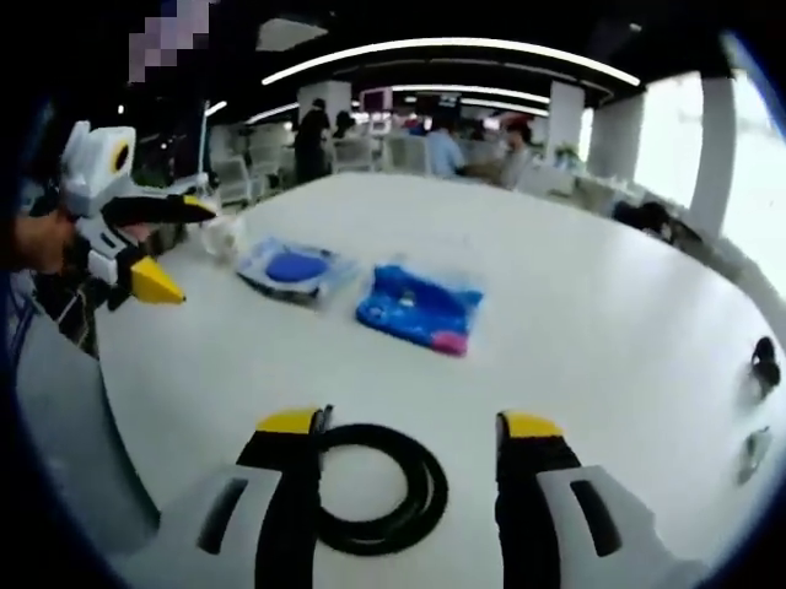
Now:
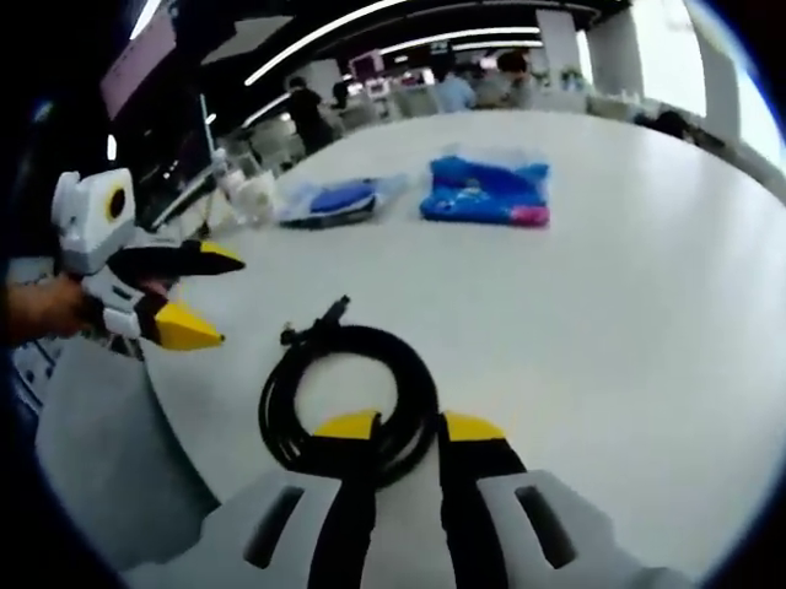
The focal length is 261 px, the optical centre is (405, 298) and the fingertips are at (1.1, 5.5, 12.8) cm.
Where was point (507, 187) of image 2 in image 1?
[440, 306]
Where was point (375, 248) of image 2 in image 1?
[307, 341]
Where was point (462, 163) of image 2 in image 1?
[403, 276]
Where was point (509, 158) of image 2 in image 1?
[450, 277]
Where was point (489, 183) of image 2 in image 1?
[424, 299]
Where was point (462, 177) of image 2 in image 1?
[401, 287]
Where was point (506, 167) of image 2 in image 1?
[444, 288]
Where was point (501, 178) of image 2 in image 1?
[437, 296]
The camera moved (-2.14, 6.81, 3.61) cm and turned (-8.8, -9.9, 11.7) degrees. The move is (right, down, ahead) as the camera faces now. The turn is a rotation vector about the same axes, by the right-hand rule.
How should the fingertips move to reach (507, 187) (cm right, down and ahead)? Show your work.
In image 1: (440, 306)
Lens distortion: too large to triangulate
Depth ≈ 23.7 cm
Right of the camera ≈ 10.6 cm
Down from the camera ≈ -11.6 cm
From the fingertips = (right, down, depth) - fingertips = (10.6, -11.6, 23.7) - (1.1, 5.5, 12.8) = (9.5, -17.1, 10.9) cm
Between the fingers? no
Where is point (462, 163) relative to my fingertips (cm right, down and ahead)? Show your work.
In image 1: (403, 276)
Lens distortion: too large to triangulate
Depth ≈ 24.4 cm
Right of the camera ≈ 6.0 cm
Down from the camera ≈ -14.3 cm
From the fingertips = (right, down, depth) - fingertips = (6.0, -14.3, 24.4) - (1.1, 5.5, 12.8) = (4.9, -19.8, 11.6) cm
Between the fingers? no
